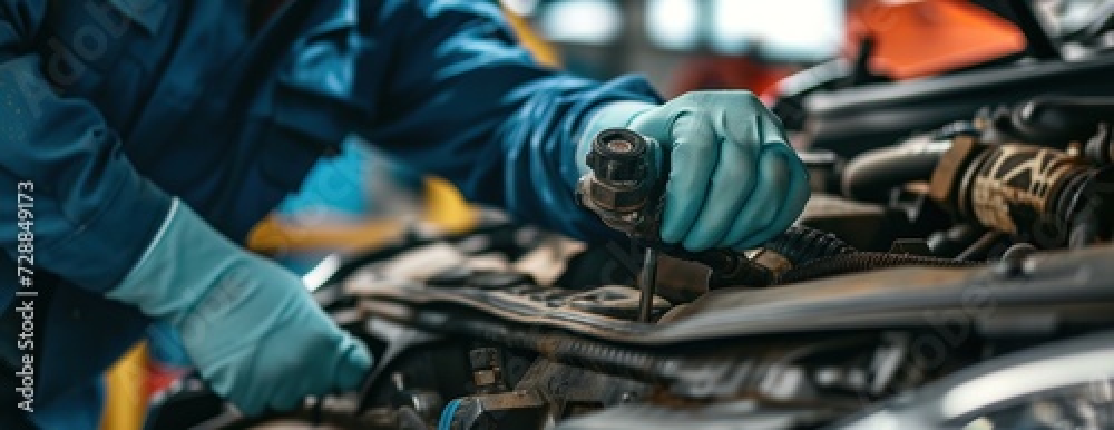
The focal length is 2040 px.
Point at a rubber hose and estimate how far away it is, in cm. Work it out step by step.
Position in the image: (863, 266)
Edge pixels: (778, 277), (981, 261)
Apparent size = sqrt((981 - 778)^2 + (277 - 261)^2) = 204 px
True size: about 12.4 cm
Depth = focal length * true size / apparent size = 2040 * 12.4 / 204 = 124.0 cm
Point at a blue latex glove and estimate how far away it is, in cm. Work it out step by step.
Position in the image: (241, 319)
Edge pixels: (148, 250), (353, 388)
Apparent size = sqrt((353 - 148)^2 + (388 - 250)^2) = 247 px
True size: about 19.0 cm
Depth = focal length * true size / apparent size = 2040 * 19.0 / 247 = 156.9 cm
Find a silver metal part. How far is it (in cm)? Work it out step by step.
Position in the image: (647, 286)
Edge pixels: (642, 321), (651, 248)
Apparent size = sqrt((651 - 642)^2 + (321 - 248)^2) = 74 px
True size: about 4.6 cm
Depth = focal length * true size / apparent size = 2040 * 4.6 / 74 = 126.8 cm
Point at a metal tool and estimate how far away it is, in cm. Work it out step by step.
Position in the image: (627, 199)
Edge pixels: (609, 130), (649, 319)
Apparent size = sqrt((649 - 609)^2 + (319 - 130)^2) = 193 px
True size: about 11.6 cm
Depth = focal length * true size / apparent size = 2040 * 11.6 / 193 = 122.6 cm
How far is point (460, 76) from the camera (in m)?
1.758
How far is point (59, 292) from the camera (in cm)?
158.6
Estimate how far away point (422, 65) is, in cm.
179.1
